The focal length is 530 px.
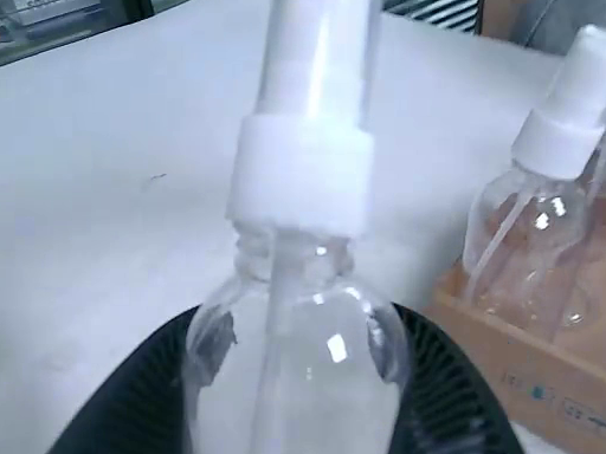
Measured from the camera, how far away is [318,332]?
9.9 cm

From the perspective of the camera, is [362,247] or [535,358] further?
[362,247]

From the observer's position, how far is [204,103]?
544 millimetres

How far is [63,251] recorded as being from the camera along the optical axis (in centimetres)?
36.3

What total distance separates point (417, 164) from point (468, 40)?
11.52 inches

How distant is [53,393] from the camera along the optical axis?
0.270 m

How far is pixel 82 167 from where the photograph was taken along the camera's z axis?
1.484 feet

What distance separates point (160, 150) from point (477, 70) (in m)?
0.344

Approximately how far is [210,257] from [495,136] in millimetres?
274

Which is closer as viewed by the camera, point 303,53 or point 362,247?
point 303,53

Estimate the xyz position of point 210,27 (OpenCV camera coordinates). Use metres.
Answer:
(-0.124, -0.266, 0.728)

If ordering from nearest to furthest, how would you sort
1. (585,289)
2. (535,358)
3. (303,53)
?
(303,53) < (535,358) < (585,289)

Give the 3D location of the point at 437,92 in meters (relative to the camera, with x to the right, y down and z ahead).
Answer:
(0.134, -0.134, 0.540)

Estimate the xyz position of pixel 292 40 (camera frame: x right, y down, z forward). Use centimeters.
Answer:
(-0.2, -3.1, 9.1)

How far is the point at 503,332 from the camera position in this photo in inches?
8.11

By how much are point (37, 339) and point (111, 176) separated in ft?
0.568

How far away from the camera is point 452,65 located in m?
0.590

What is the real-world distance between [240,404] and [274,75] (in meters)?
0.061

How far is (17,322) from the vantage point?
311mm

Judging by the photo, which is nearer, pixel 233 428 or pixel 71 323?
pixel 233 428

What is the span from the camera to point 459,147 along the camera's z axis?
0.456m

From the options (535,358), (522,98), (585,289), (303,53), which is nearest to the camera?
(303,53)
